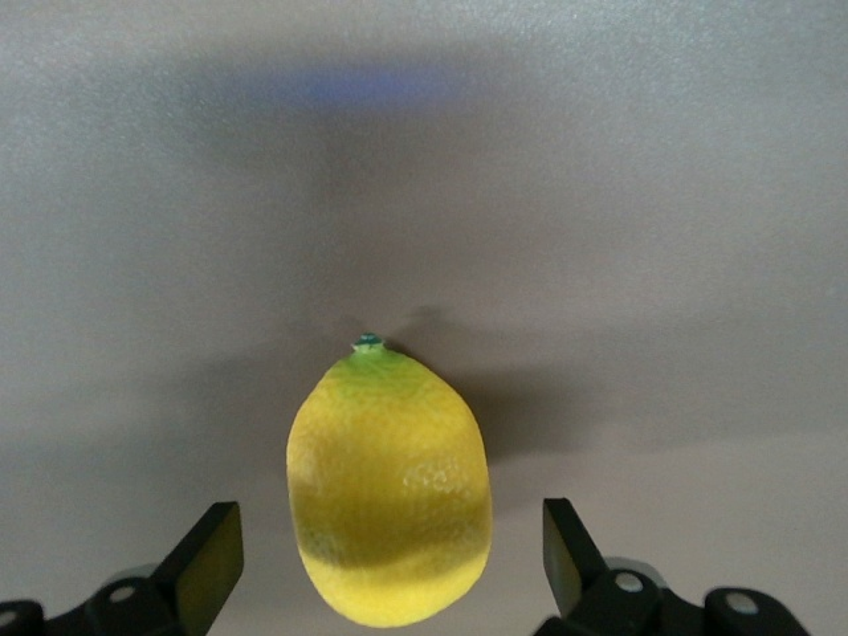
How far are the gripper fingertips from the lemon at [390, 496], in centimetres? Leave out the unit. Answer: 3.1
